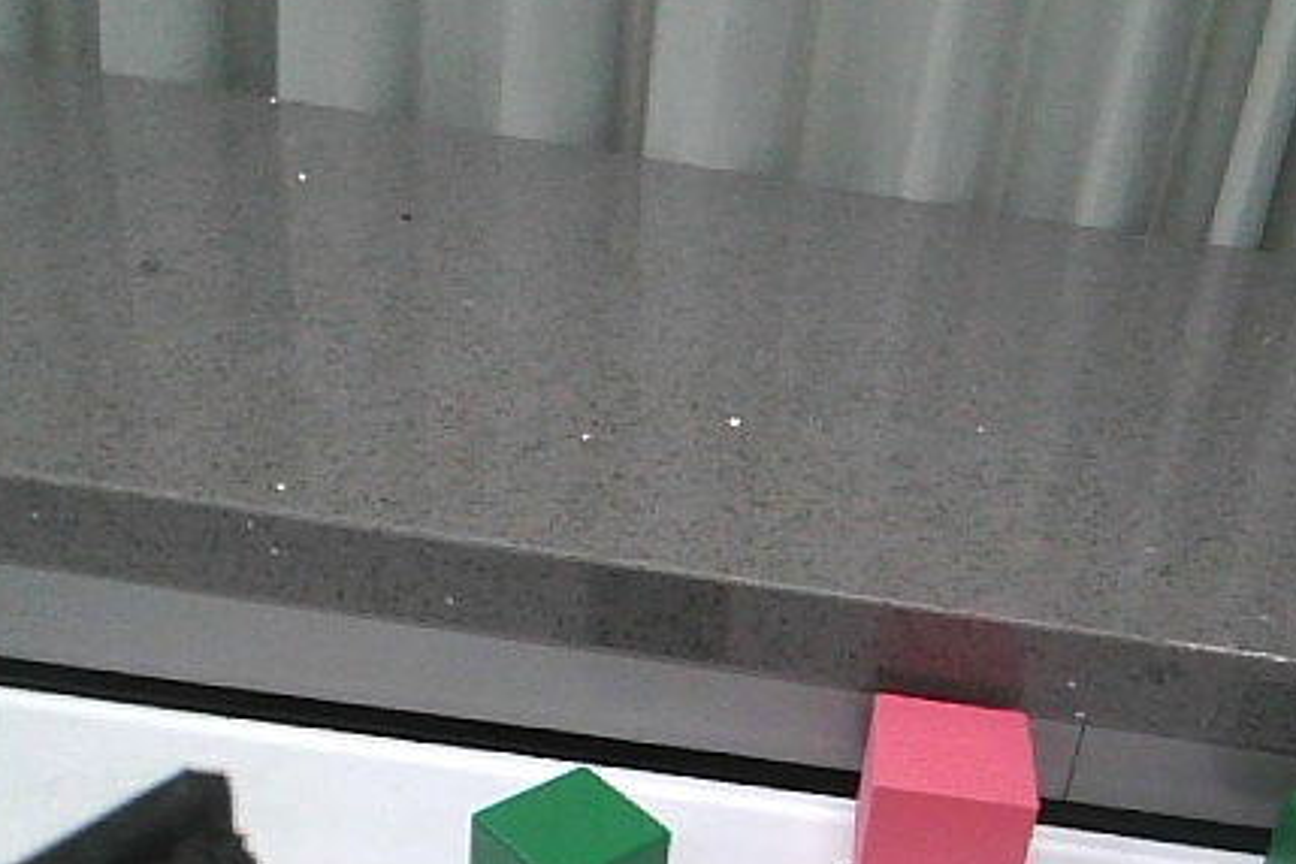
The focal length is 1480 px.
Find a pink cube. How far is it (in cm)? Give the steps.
Pixel: (947, 799)
Edge pixels: (858, 803), (1035, 826)
Size in the image = √((1035 - 858)² + (826 - 803)²) = 178 px
Physical size ≈ 6.3 cm
Distance from the camera = focal length · physical size / size in the image = 1480 · 6.3 / 178 = 52.4 cm
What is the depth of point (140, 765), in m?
0.57
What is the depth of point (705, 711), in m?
0.60
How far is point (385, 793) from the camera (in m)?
0.57
